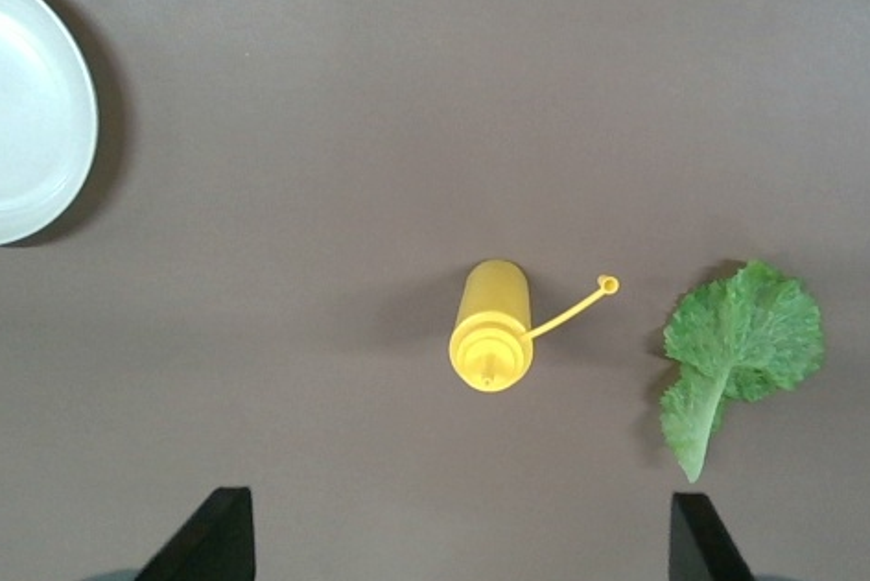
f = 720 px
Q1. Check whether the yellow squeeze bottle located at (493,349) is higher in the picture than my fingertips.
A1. Yes.

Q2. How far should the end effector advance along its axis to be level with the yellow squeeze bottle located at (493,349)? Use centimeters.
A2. Approximately 22.7 cm.

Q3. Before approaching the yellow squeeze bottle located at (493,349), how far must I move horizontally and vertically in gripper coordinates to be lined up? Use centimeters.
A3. Right by 0.1 cm and down by 2.1 cm.

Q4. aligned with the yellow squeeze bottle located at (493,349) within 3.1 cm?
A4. Yes.

